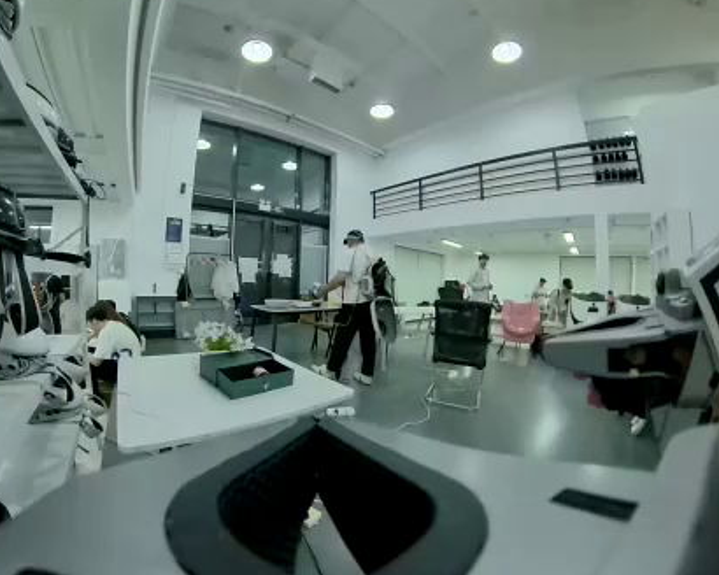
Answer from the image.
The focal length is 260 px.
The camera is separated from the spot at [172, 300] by 3.95 metres.
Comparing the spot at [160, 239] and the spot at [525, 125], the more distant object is the spot at [525, 125].
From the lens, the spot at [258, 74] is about 4.29 metres away.
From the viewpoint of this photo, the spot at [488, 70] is 4.31 metres away.
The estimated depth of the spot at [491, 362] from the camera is 3.85 metres.
